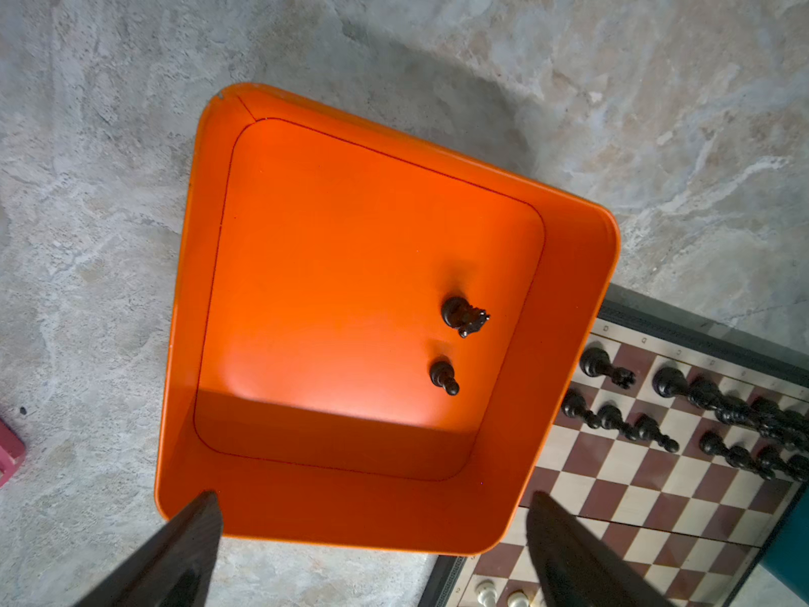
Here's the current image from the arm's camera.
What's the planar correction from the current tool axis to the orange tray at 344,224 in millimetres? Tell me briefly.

13 mm to the left and 44 mm up, roughly.

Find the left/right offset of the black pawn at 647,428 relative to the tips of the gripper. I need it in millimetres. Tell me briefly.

Something like 191 mm to the right.

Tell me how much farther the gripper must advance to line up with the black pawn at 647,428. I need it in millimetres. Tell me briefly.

Around 112 mm to go.

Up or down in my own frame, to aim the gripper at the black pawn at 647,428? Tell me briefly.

You'd move down.

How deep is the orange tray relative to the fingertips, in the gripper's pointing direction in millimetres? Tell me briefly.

Estimated 127 mm.

